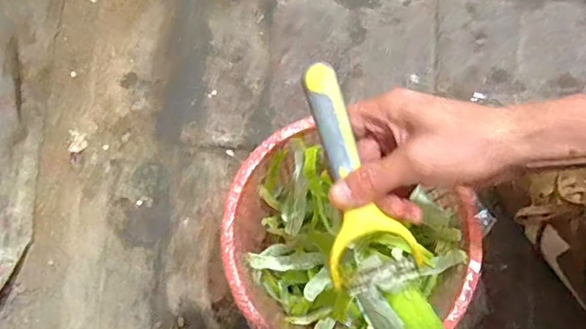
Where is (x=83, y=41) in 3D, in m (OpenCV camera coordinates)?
(-0.279, -0.164, 0.699)

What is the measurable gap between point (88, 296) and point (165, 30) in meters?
0.356

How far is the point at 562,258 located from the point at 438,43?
0.305 meters

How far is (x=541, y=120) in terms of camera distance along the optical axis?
28.9cm

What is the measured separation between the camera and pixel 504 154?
0.965 feet

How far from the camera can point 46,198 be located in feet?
2.119

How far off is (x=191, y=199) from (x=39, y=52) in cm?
27.5

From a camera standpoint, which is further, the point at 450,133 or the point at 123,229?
the point at 123,229

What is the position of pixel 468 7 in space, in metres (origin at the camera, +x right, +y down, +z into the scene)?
(0.232, -0.208, 0.695)

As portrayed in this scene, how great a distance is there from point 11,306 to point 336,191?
0.480 metres

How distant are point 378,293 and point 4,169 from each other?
0.481m

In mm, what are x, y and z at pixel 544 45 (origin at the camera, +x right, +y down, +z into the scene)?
(328, -156, 683)

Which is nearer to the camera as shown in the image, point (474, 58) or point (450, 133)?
point (450, 133)

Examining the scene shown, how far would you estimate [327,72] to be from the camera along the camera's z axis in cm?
33.2

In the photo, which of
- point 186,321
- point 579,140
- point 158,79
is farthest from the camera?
point 158,79

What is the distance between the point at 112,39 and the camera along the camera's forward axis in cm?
70.2

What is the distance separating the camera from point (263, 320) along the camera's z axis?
433mm

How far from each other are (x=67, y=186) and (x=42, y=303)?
0.470 feet

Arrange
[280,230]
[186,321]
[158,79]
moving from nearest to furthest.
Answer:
1. [280,230]
2. [186,321]
3. [158,79]

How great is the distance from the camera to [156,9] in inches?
28.00

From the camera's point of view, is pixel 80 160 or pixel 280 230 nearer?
pixel 280 230

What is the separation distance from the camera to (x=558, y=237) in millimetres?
563

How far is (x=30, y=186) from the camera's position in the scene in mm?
638
